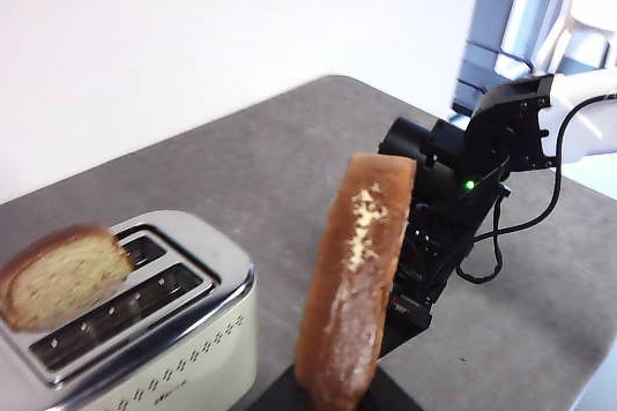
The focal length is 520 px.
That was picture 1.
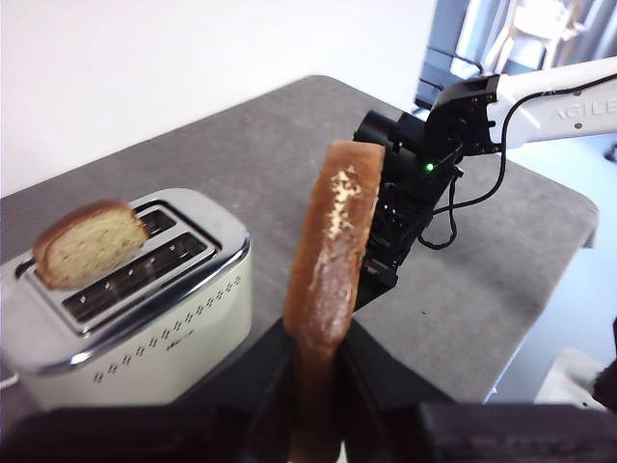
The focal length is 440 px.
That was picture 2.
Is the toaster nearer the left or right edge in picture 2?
left
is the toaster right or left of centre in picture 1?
left
